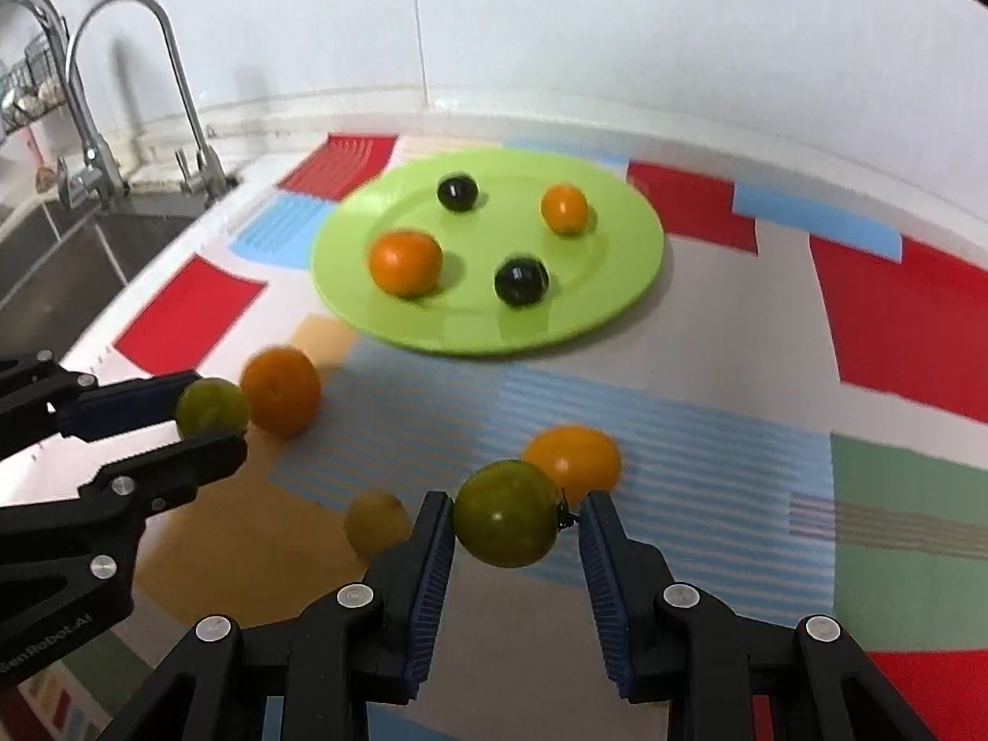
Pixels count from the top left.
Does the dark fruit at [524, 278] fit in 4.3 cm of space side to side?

Yes

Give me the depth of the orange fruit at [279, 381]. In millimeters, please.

194 mm

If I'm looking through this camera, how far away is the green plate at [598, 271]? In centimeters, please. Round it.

27 cm

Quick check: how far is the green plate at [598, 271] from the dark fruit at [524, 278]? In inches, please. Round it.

2 in

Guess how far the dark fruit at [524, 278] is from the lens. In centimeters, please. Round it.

24 cm

